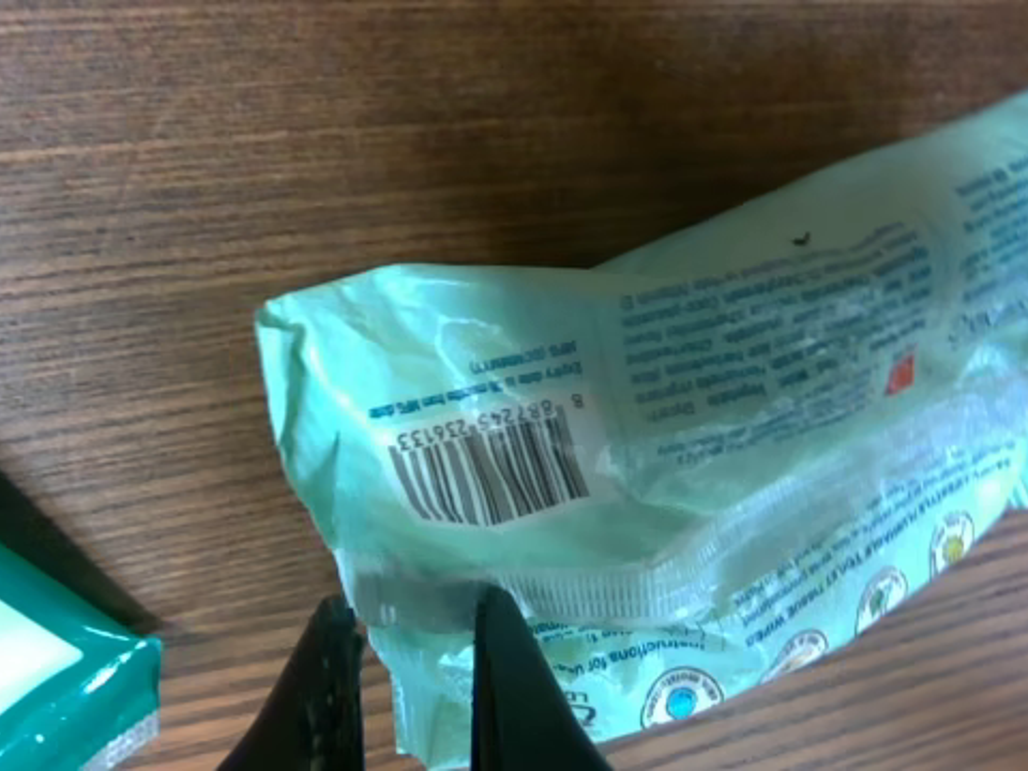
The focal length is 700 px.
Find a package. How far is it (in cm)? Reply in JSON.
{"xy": [688, 440], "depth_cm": 9.1}
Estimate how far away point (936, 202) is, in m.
0.100
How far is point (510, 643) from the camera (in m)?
0.071
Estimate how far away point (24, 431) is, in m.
0.095
